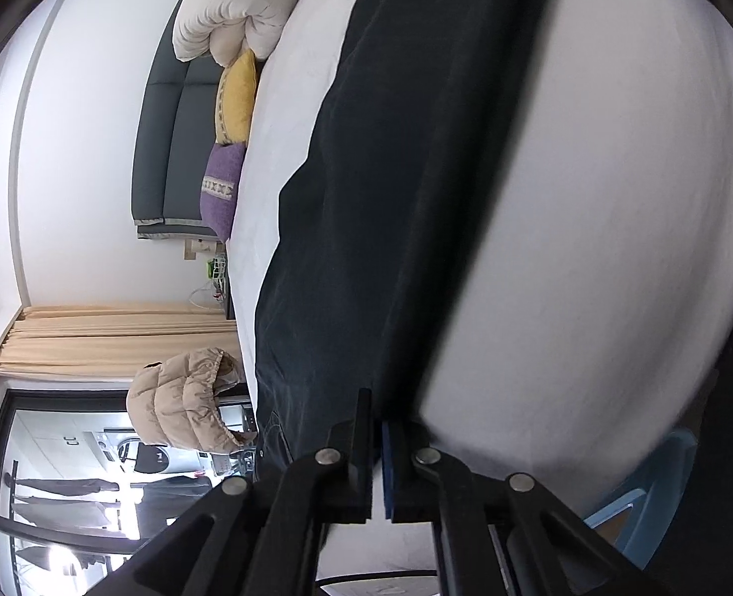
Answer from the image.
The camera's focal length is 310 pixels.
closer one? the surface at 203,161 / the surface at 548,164 the surface at 548,164
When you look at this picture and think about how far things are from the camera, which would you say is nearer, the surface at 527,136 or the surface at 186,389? the surface at 527,136
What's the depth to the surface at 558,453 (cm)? 7.4 centimetres
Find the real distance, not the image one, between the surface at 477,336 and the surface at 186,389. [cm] 145.1 centimetres
